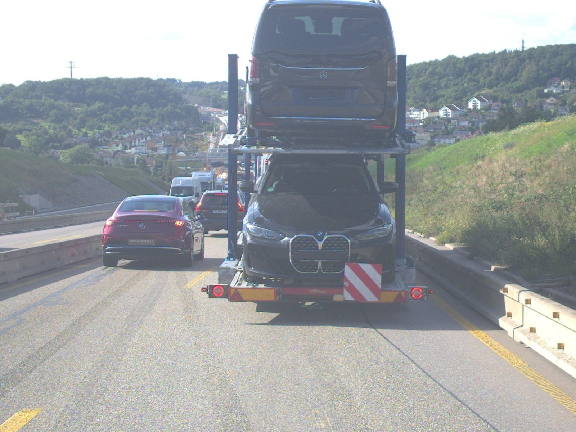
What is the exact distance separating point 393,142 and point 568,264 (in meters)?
6.42

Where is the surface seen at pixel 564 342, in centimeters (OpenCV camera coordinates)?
(250, 114, 1115)

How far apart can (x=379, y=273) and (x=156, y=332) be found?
2551 mm

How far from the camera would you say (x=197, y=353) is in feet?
38.5

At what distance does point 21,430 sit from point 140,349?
3.97m

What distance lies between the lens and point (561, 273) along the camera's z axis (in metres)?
21.1

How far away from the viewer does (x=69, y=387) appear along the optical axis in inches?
379

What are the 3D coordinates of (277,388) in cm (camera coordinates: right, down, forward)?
(-8, 133, 956)

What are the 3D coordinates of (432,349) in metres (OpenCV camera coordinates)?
(1.43, 1.30, 12.16)

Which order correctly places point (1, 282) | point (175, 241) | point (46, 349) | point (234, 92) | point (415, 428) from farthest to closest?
point (175, 241) → point (1, 282) → point (234, 92) → point (46, 349) → point (415, 428)

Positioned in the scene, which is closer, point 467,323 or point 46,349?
point 46,349

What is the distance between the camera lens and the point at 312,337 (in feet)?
42.8

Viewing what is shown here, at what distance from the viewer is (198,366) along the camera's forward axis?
1095 centimetres

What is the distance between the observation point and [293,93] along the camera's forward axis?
47.4 feet

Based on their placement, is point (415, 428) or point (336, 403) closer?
point (415, 428)

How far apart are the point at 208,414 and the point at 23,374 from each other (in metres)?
2.48

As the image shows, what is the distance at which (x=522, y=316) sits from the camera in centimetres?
1315

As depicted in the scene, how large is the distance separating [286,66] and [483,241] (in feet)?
50.5

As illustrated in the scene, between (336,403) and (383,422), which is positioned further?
(336,403)

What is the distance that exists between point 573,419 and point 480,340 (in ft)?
14.1

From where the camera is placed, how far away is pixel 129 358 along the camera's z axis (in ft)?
37.2

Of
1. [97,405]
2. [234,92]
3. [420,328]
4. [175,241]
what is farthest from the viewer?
[175,241]

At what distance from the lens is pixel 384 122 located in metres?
14.4
